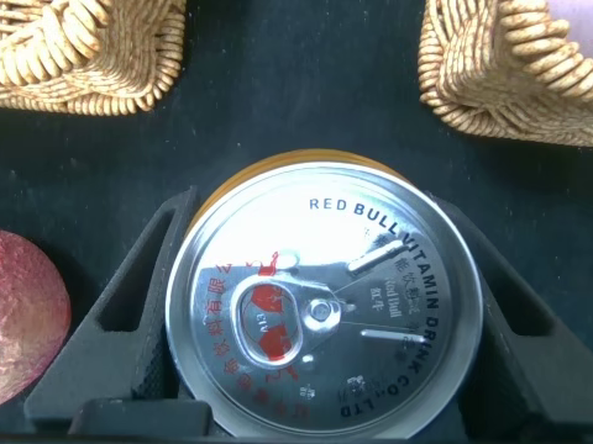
Does the surface at column 226, row 132 appear deeper in the image than the surface at column 278, row 225? Answer: Yes.
Tell me which of the surface at column 208, row 28 and the surface at column 247, row 204 sits nearer to the lens. Answer: surface at column 247, row 204
What is the depth value of the gold Red Bull can seen at column 325, row 307? Report lengths in cm. Just the number. Answer: 8.1
